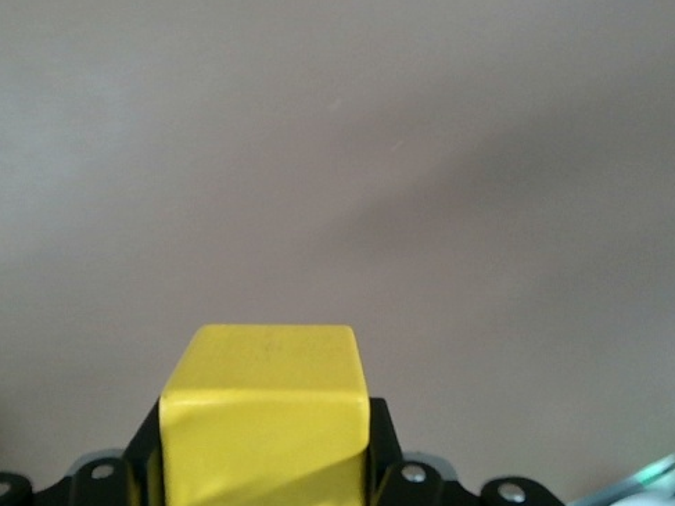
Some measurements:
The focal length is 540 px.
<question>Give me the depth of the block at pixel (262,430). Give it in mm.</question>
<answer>133 mm</answer>
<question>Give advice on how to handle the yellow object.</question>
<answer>Grip it evenly on its two opposite sides and keep it steady so its smooth surface doesn't slip.</answer>
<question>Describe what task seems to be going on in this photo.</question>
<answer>The gripper seems to be holding or positioned around a yellow block-like object in front of a plain grey surface.</answer>
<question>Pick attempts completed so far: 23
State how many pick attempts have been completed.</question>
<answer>23 pick attempts</answer>
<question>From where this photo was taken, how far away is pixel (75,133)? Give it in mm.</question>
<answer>446 mm</answer>
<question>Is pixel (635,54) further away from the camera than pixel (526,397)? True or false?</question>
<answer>false</answer>
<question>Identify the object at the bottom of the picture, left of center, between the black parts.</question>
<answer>It is a smooth, yellow, block-like object with rounded edges.</answer>
